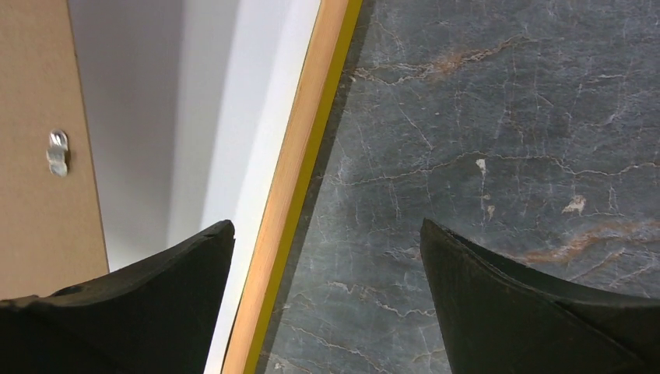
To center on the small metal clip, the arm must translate left.
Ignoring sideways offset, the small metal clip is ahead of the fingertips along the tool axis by 3.7 cm.
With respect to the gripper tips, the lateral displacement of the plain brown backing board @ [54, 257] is 14.4 cm left.
